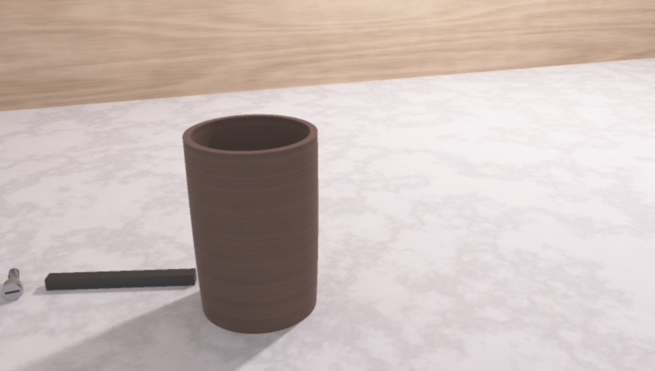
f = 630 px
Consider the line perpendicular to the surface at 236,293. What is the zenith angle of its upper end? 88 degrees.
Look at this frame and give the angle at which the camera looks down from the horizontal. 22 degrees.
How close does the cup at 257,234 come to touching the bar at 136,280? 11mm.
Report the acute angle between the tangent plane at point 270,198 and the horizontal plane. 90 degrees.
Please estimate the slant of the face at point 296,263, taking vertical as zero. 1 degree.
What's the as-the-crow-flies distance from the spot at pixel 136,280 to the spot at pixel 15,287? 66mm.
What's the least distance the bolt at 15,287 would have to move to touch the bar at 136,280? 11mm.
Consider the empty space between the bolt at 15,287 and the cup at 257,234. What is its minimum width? 104mm.
